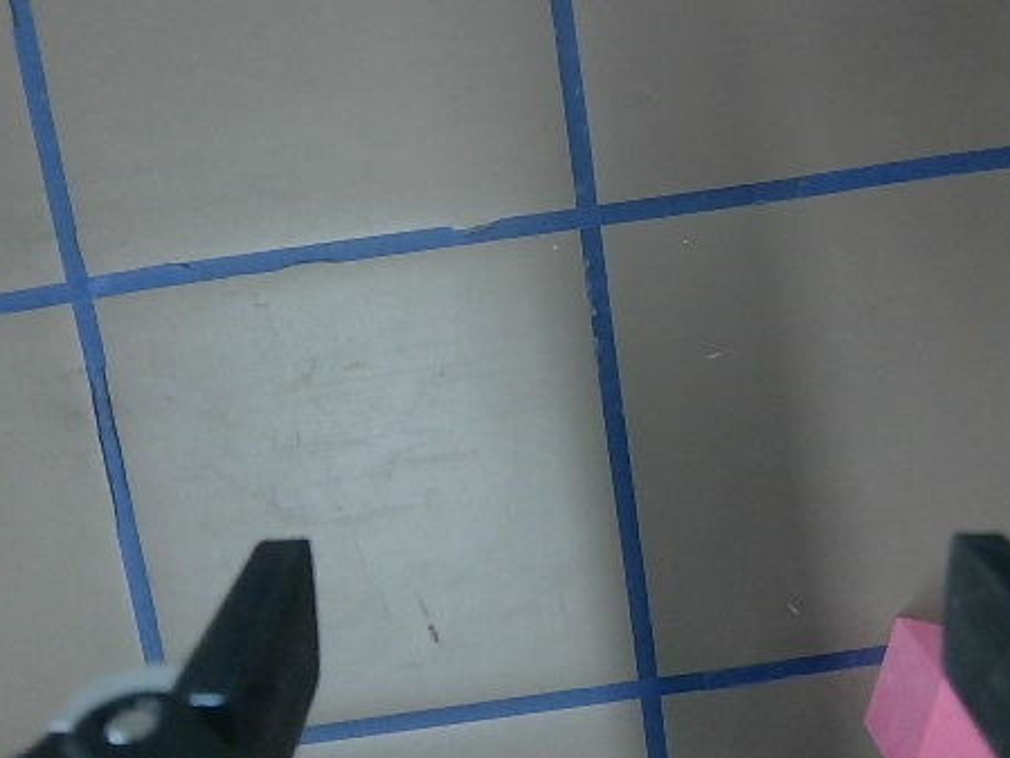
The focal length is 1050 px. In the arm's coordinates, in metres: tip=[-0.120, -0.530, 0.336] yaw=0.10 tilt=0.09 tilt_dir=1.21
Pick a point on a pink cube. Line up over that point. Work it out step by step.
Pink cube: pixel (932, 745)
Going straight down, the gripper lands at: (567, 292)
Error right in the image ≈ 0.156 m
Error up in the image ≈ -0.196 m
Image right, in the arm's axes = (cos(yaw), sin(yaw)) = (cos(0.10), sin(0.10)) = (0.995, 0.100)
Image up, in the arm's axes = (-sin(yaw), cos(yaw)) = (-0.100, 0.995)
Move = error right × image right + error up × image up = 0.156 × (0.995, 0.100) + (-0.196) × (-0.100, 0.995) = (0.175, -0.179) m
Goal = tip + move = (-0.120, -0.530) + (0.175, -0.179) = (0.055, -0.709) m
Distance to move = √(0.175² + (-0.179)²) = 0.250 m
Already lined up (within 0.02 m)? 0.250 ≥ 0.02, so no
